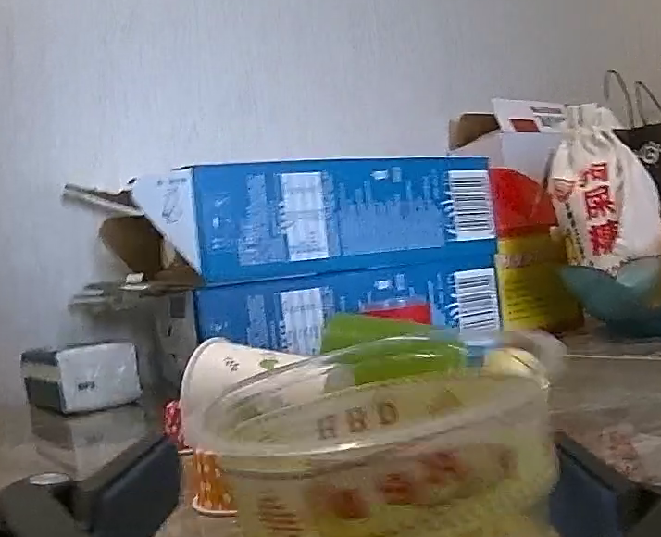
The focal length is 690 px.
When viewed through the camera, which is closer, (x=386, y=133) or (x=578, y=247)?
(x=578, y=247)

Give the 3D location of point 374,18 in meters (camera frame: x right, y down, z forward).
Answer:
(0.064, -0.373, 0.986)

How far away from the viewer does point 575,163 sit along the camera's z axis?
666 millimetres

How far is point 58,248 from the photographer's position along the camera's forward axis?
30.50 inches

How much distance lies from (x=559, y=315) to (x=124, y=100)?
0.587 m

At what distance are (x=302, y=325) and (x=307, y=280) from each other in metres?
0.040

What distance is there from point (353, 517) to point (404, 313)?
1.404 feet

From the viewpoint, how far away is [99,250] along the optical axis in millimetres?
797

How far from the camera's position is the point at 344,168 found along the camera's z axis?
2.087 feet

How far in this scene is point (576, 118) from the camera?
0.686 meters

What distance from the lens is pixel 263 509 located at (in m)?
0.119

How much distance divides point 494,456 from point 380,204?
21.31 inches

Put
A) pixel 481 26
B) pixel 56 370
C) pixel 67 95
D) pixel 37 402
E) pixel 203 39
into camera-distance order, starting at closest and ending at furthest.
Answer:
pixel 56 370, pixel 37 402, pixel 67 95, pixel 203 39, pixel 481 26

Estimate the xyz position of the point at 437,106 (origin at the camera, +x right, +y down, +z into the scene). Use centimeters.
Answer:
(16.0, -24.6, 101.9)

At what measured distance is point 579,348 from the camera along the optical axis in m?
0.630

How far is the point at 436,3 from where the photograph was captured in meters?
1.036

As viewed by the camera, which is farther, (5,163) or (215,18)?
(215,18)

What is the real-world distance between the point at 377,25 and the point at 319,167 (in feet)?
1.501

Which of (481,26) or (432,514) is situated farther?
(481,26)

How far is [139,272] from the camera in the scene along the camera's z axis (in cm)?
80.4

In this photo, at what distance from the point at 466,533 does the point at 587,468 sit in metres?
0.025

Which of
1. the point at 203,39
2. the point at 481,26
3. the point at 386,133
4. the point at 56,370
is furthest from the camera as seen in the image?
the point at 481,26

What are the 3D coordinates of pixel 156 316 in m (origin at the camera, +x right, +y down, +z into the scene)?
(-0.179, 0.049, 0.698)
